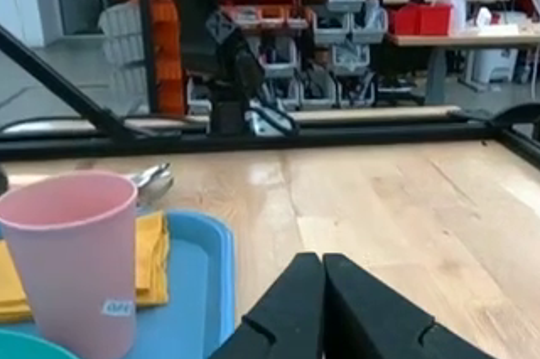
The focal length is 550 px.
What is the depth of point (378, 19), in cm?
199.3
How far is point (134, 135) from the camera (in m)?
0.691
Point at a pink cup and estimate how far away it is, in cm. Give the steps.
Pixel: (53, 228)
Edges: (16, 268), (134, 268)
Size in the image = 134 − 16 = 118 px
Real size ≈ 6.4 cm
Distance = focal length × real size / size in the image = 550 × 6.4 / 118 = 29.8 cm
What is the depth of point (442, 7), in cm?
204.1
